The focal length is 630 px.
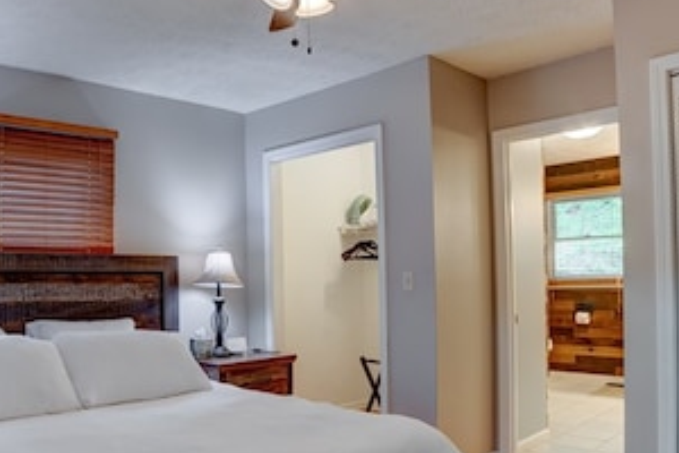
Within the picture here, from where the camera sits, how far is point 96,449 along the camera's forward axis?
1.93m

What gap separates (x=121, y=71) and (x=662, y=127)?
2792mm

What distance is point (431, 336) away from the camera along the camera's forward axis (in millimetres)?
3839

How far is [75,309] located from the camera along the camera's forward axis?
348 cm

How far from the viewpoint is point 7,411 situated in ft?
7.52

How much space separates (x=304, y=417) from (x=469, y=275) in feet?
6.42

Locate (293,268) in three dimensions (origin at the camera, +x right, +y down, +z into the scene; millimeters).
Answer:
(-411, 351, 5201)

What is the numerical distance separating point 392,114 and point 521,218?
53.6 inches

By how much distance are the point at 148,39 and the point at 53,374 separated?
71.2 inches

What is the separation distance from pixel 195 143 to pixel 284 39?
1.35 meters

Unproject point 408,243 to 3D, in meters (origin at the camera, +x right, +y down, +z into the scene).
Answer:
(0.38, 0.11, 3.98)

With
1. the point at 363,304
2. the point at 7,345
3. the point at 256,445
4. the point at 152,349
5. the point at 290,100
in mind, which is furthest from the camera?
the point at 363,304

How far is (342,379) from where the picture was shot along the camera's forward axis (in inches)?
219

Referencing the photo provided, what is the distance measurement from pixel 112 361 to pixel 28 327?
0.79 meters

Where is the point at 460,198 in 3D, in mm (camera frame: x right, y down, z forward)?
(692, -161, 4131)

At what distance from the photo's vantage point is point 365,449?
2.15 metres

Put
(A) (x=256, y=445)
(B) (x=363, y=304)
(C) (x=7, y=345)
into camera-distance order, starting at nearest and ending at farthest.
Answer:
(A) (x=256, y=445) < (C) (x=7, y=345) < (B) (x=363, y=304)

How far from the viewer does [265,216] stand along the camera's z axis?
4734mm

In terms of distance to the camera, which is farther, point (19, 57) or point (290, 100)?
point (290, 100)

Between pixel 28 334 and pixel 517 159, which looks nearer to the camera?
pixel 28 334

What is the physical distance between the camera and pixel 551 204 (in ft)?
27.8

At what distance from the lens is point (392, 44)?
12.1 feet

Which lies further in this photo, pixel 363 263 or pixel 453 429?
pixel 363 263
